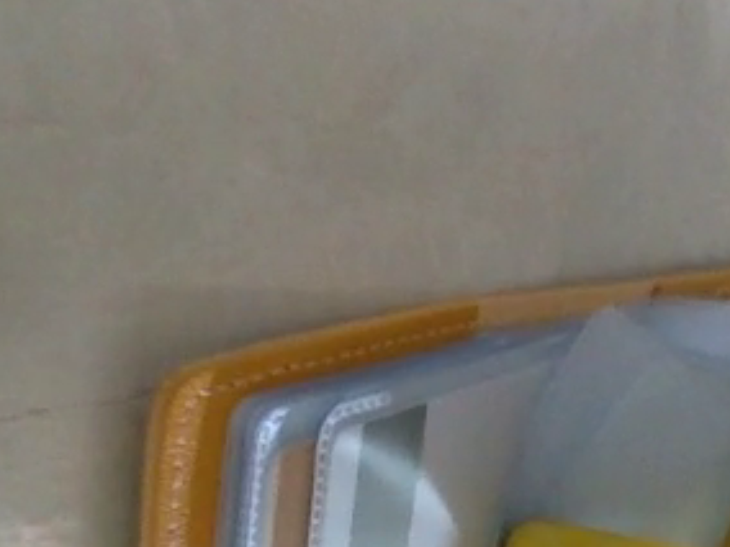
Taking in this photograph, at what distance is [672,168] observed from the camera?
0.182m

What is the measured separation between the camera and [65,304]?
11.8 centimetres

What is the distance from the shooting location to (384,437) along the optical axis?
14.1 centimetres

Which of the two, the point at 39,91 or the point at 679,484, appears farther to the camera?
the point at 679,484

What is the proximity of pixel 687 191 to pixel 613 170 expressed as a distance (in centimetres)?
2.3

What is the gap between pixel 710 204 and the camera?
19.3cm

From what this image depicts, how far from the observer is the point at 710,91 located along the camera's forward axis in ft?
0.598

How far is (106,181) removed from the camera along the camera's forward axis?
11.7cm

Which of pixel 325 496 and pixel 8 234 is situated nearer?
pixel 8 234

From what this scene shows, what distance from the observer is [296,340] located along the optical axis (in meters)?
0.136

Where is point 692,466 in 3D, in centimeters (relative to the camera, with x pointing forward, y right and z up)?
(16.0, 5.3, -3.1)

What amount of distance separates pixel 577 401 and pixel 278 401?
0.186ft

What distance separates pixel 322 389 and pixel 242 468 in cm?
1.5

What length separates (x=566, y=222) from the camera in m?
0.168

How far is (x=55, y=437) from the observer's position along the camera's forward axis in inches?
4.82

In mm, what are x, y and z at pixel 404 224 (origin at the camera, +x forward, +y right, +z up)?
(147, 6, 7)

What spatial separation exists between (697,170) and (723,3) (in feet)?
0.100

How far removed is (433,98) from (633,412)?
0.060 m

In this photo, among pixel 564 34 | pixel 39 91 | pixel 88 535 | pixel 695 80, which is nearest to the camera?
pixel 39 91

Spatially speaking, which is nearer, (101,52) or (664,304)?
(101,52)

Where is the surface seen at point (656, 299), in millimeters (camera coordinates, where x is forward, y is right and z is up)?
(186, 54, -5)

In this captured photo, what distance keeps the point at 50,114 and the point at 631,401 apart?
10.0 cm

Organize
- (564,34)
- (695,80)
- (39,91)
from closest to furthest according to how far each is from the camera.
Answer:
(39,91), (564,34), (695,80)
